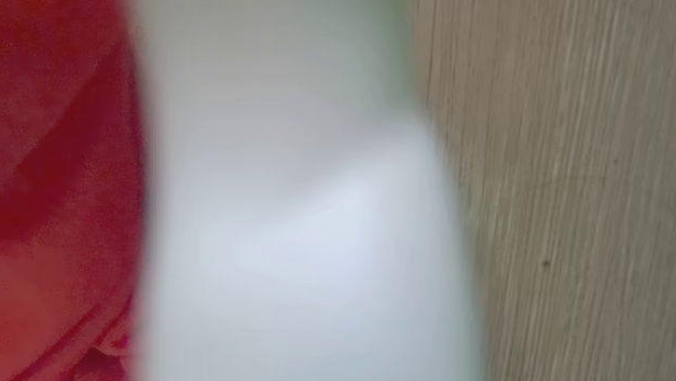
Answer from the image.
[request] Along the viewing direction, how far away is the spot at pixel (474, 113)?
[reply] Around 0.184 m.
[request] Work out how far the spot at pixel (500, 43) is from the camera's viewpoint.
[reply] Around 0.178 m.
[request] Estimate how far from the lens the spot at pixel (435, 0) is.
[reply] Around 0.180 m.
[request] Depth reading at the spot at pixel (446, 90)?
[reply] Around 0.185 m.
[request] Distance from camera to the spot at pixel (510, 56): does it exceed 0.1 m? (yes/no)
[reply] Yes.
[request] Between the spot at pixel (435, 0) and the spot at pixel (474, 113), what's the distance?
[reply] Around 0.039 m.
